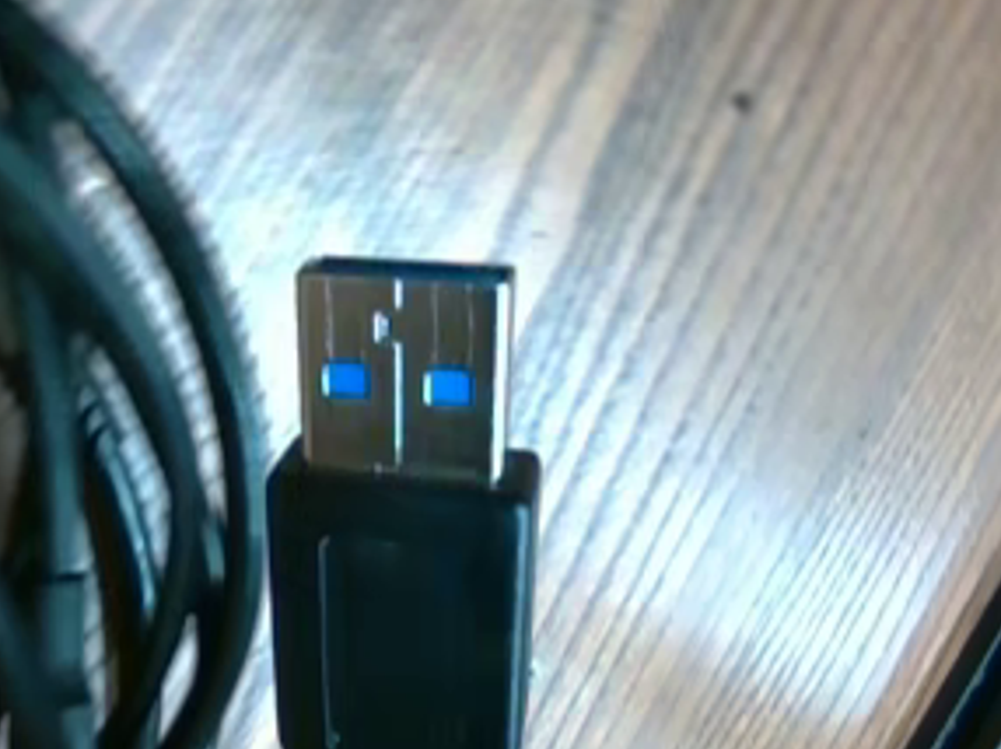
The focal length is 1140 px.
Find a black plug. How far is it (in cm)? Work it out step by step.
Location: (400, 495)
Edge pixels: (270, 581), (528, 593)
Size in pixels = sqrt((528 - 270)^2 + (593 - 581)^2) = 258 px
Actual size ≈ 1.8 cm
Depth = focal length * actual size / size in pixels = 1140 * 1.8 / 258 = 8.0 cm
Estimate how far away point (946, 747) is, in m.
0.290
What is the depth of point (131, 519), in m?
0.138
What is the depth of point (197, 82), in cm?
13.2
